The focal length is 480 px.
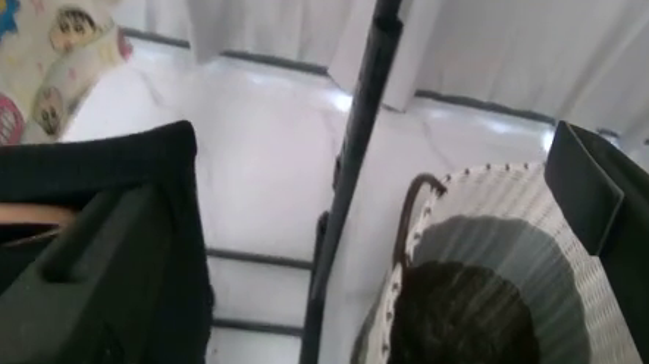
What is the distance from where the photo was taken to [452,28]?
3.695 feet

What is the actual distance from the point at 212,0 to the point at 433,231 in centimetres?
81.0

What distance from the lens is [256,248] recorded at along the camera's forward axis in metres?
1.062

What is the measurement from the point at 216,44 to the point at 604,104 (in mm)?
1044

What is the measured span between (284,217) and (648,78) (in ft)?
3.101

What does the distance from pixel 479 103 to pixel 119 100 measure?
0.972 m

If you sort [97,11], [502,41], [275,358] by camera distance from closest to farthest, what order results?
1. [97,11]
2. [275,358]
3. [502,41]

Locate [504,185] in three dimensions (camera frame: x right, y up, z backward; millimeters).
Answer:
(281, -5, -740)

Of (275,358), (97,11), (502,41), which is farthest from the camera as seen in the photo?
(502,41)

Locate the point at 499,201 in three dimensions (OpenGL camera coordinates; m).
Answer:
(0.286, -0.032, -0.775)

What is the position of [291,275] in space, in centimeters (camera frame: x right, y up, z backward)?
(-7.3, -19.9, -103.9)

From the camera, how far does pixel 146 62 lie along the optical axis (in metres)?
1.297

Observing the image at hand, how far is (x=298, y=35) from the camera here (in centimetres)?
126.0

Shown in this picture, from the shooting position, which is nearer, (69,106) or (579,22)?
(69,106)

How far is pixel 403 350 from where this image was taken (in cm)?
95.5

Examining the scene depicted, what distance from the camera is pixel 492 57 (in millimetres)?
1190

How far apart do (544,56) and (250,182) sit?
79.3 cm

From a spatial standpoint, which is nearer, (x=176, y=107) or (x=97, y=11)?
(x=97, y=11)

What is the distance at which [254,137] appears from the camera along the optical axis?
1215 millimetres

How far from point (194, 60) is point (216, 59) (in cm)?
6.0

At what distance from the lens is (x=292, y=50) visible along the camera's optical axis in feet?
4.276

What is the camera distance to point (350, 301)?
102.6 centimetres

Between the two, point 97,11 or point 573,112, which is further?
point 573,112
